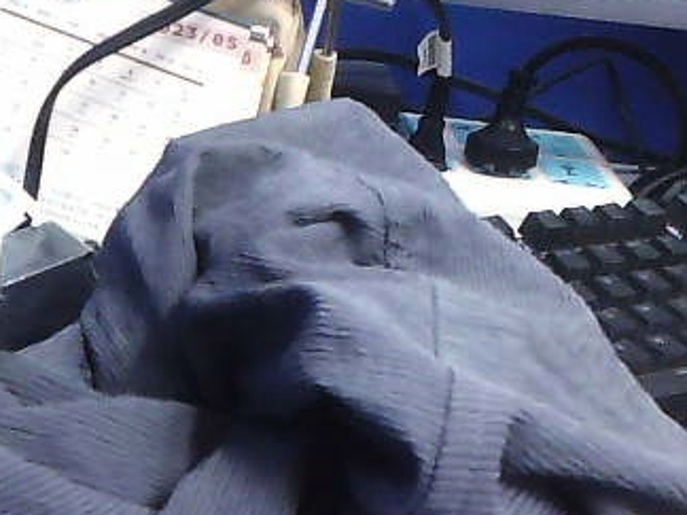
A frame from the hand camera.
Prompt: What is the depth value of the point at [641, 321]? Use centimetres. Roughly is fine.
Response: 41 cm

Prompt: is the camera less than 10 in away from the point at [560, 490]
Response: yes

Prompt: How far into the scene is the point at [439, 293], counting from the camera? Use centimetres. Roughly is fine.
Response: 20 cm

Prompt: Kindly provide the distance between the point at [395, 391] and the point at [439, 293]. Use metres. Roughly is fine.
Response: 0.04 m

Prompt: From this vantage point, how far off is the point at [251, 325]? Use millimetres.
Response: 198 mm

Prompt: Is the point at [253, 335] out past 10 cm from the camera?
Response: yes

